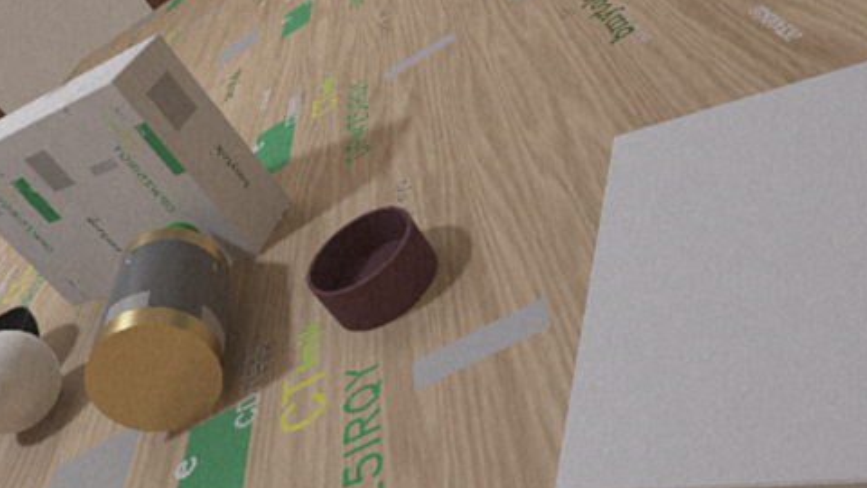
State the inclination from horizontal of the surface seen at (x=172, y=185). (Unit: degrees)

Approx. 90°

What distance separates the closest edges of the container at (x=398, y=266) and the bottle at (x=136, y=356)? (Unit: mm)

Approx. 57 millimeters

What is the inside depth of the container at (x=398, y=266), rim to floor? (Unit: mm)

Approx. 21 millimeters

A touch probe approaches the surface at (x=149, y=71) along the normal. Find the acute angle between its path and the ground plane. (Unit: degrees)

Approx. 0°

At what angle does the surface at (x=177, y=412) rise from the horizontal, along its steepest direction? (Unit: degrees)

Approx. 90°

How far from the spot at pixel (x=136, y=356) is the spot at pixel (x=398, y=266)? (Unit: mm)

Approx. 142 millimeters

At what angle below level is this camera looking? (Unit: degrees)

Approx. 31°

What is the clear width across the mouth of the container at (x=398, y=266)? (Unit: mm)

Approx. 59 millimeters

